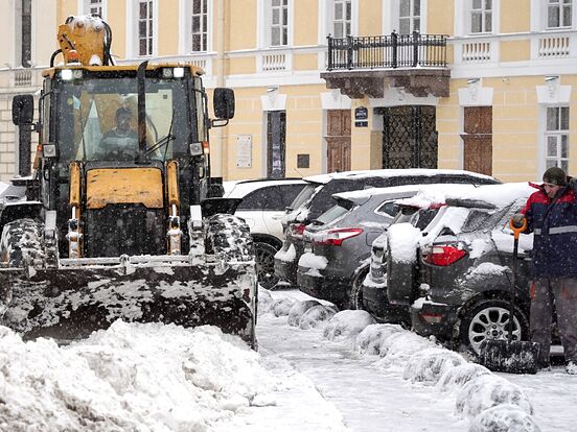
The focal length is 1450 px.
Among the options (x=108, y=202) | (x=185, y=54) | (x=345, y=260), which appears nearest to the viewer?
(x=108, y=202)

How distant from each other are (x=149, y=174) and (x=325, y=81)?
21988 mm

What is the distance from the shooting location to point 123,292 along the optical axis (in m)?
12.4

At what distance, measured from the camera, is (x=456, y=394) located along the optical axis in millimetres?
11162

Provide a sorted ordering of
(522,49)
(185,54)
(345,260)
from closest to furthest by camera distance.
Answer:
(345,260) < (522,49) < (185,54)

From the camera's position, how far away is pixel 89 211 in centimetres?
1355

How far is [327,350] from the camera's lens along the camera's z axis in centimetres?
1439

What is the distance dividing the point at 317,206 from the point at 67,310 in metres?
6.08

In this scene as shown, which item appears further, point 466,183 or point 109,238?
point 466,183

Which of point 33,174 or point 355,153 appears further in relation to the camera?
point 355,153

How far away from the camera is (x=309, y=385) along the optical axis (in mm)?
11719

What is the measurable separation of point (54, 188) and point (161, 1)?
85.9ft

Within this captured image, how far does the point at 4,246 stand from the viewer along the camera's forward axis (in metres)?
12.9

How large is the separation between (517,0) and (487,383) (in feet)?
76.4

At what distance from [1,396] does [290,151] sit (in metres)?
28.8

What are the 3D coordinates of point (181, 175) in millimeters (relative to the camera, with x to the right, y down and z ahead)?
(-1044, -392, 14142)

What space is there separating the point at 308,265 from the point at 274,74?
21180mm

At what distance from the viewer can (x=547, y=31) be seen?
105ft

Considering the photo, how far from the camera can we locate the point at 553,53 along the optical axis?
31929 mm

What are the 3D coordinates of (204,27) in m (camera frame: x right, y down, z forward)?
(-2.25, -5.04, 38.75)

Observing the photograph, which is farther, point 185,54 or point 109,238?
point 185,54

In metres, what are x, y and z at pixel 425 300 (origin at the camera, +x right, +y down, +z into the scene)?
(1.27, 0.78, 13.45)

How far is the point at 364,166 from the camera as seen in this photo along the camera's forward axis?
35.1 meters
